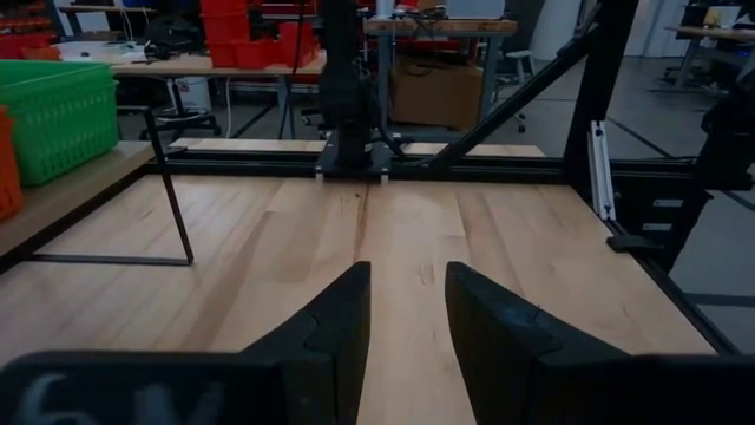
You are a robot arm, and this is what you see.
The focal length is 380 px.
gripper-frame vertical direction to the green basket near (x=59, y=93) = up
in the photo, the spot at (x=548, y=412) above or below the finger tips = below
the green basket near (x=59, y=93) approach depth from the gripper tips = 6.9 inches
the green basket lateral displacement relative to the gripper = left: 9.1 inches
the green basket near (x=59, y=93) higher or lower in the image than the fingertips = higher
